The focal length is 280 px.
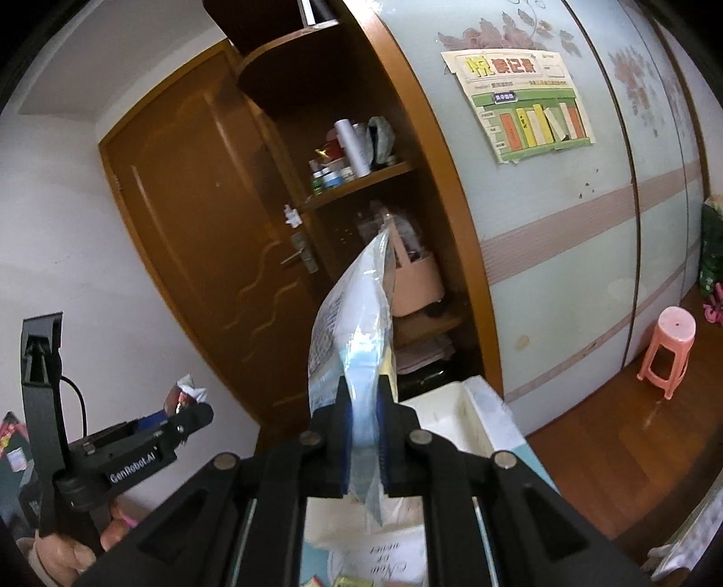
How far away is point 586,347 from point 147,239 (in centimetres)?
195.3

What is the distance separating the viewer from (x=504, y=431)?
1.346ft

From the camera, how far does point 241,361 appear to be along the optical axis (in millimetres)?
1369

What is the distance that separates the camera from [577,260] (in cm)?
60.2

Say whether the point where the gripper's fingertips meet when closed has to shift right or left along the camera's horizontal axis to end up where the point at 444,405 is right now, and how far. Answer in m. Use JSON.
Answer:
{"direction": "right", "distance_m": 0.152}

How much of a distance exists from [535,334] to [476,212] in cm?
41.5

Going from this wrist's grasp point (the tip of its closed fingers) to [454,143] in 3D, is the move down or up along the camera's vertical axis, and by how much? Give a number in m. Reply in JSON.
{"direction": "up", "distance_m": 0.378}

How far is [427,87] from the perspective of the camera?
1.346ft

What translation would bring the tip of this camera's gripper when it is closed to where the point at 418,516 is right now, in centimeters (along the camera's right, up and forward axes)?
(7.7, -25.3, 17.6)

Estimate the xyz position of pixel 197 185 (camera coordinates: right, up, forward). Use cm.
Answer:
(-73.1, 55.8, 97.5)

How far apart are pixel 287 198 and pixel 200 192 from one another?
41.5 centimetres

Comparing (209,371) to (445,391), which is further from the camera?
(209,371)

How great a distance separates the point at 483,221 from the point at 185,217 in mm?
1206

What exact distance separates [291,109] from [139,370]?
1222 mm

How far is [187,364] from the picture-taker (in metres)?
1.180

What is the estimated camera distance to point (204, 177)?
96.6cm

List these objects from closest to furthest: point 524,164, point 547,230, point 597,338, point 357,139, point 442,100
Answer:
point 442,100 → point 524,164 → point 547,230 → point 357,139 → point 597,338

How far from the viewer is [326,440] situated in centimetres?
7.9

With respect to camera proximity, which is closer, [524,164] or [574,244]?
[524,164]

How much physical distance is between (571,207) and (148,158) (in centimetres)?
167.1

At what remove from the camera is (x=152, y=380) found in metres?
0.914

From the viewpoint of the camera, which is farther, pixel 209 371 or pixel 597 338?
pixel 209 371

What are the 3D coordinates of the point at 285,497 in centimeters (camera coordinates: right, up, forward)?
(-1.8, -4.3, 5.2)

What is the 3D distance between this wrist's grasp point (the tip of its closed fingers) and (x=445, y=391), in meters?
0.383

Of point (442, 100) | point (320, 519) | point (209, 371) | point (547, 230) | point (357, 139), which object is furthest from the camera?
point (209, 371)

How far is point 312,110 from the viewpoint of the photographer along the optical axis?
34.40 inches

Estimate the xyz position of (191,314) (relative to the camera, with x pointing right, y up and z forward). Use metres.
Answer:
(-0.875, -0.016, 1.225)
